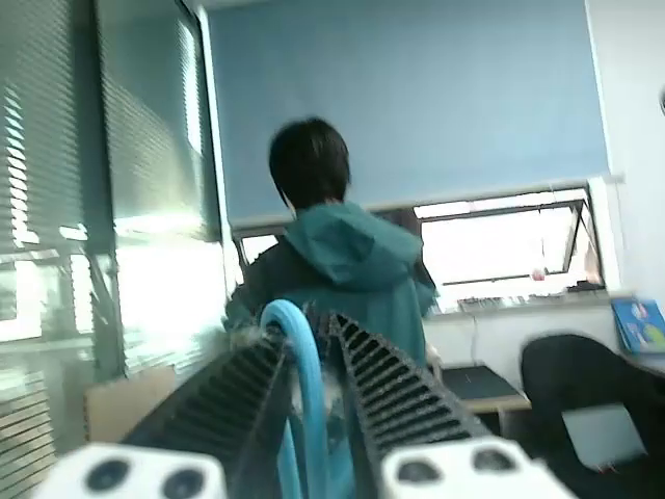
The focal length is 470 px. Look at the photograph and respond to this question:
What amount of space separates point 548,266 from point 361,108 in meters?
1.281

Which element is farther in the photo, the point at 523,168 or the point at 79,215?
the point at 523,168

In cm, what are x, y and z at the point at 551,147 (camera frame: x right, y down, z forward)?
(99.8, -49.1, 224.8)

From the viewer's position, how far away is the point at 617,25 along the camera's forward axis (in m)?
2.371

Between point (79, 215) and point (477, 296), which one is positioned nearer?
point (79, 215)

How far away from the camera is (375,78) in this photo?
2.245m

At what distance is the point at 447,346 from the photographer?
250.0cm

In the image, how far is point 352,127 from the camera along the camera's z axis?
2.252 m

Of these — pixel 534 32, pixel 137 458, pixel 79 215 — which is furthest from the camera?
pixel 534 32

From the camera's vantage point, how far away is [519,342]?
2489mm

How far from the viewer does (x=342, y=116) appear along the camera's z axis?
2252 millimetres

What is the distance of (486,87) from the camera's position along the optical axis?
7.336 feet

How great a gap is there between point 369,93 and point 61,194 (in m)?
1.499

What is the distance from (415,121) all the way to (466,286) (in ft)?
2.964

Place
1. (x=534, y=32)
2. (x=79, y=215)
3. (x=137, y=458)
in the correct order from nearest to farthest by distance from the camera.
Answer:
(x=137, y=458), (x=79, y=215), (x=534, y=32)

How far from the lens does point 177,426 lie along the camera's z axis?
0.088 m

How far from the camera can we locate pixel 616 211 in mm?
2394

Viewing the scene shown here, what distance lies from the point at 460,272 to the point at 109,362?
1777mm

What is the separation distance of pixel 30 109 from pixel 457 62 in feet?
5.925

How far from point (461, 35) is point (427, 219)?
891mm

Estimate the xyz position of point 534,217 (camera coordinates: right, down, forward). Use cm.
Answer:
(101.3, -17.0, 247.6)

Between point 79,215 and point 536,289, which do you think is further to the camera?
point 536,289

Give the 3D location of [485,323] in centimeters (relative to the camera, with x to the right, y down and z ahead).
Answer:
(76.2, 39.3, 249.4)
